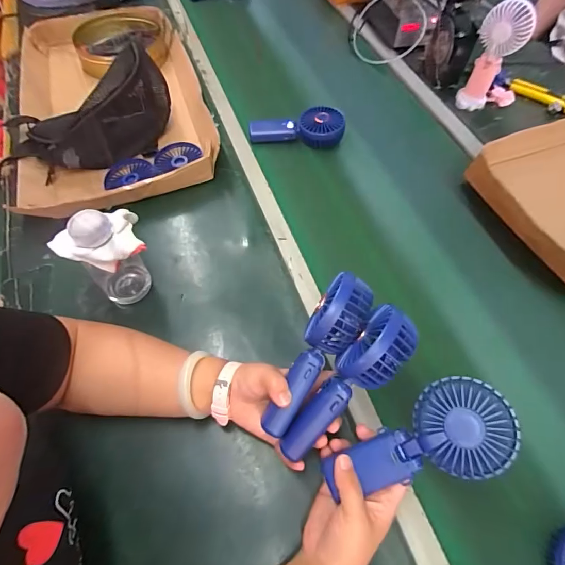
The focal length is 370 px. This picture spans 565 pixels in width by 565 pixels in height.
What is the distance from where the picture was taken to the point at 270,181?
2.276 ft

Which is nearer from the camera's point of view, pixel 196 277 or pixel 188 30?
pixel 196 277

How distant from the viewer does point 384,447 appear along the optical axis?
350mm

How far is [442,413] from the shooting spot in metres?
0.331

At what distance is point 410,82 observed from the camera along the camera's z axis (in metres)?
0.839

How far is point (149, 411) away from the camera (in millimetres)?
420

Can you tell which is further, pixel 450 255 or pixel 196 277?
pixel 450 255

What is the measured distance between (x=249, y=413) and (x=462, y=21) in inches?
34.88

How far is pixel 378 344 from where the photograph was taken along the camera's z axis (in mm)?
340

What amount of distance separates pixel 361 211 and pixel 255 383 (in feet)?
1.360

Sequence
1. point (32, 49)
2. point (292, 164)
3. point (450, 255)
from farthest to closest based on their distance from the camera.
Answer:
point (32, 49) → point (292, 164) → point (450, 255)

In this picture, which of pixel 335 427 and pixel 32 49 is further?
pixel 32 49

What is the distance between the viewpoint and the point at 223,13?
3.226 feet

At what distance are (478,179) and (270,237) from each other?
0.378 metres

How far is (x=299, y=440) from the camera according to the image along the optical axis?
0.366 metres

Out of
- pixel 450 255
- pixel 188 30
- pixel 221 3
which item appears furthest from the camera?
pixel 221 3

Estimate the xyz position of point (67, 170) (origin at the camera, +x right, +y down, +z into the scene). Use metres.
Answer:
(-0.373, -0.194, 0.639)

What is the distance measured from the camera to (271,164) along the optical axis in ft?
2.300

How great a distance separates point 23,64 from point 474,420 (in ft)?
3.417

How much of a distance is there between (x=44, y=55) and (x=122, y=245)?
2.214ft

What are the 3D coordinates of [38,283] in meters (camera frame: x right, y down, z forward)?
(-0.356, 0.001, 0.539)

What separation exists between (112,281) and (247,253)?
0.197 m

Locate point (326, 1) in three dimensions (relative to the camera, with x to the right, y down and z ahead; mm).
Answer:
(122, -787, 1035)
